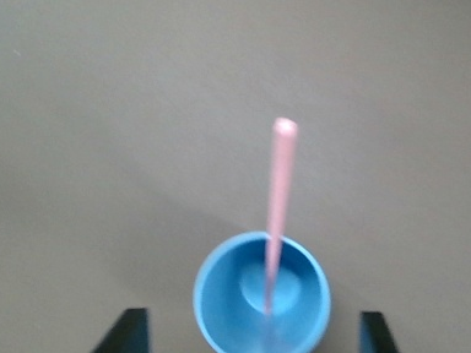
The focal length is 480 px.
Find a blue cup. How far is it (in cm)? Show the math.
Pixel: (216, 303)
Edge pixels: (194, 301), (330, 301)
Span in the image = 330 − 194 = 136 px
Real span ≈ 8.2 cm
Depth = focal length × real span ÷ span in the image = 480 × 8.2 ÷ 136 = 28.9 cm
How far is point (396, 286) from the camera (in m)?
0.379
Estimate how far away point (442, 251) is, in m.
0.383
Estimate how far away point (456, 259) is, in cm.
38.2
